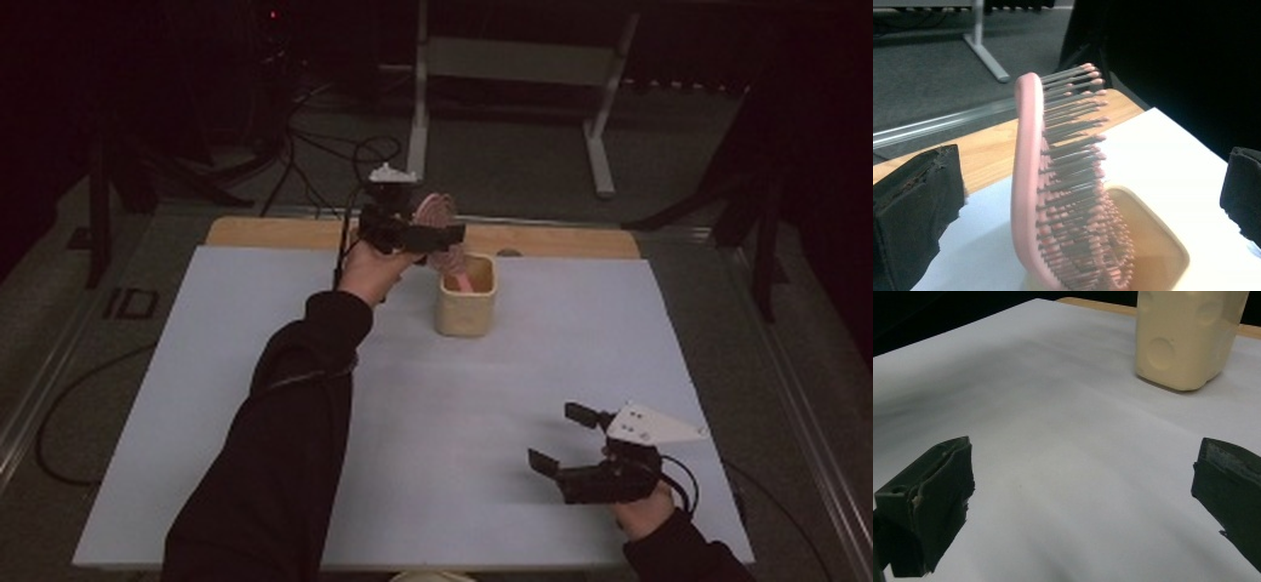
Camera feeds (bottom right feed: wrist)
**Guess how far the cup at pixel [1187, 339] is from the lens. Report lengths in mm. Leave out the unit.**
245

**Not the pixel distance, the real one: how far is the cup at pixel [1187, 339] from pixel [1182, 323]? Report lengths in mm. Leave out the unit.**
16

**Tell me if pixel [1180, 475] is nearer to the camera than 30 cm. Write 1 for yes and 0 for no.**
1

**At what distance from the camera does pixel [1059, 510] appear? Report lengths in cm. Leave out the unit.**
19.9

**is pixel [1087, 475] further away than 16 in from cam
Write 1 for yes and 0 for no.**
0

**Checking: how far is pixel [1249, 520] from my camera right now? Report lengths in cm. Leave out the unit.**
7.1

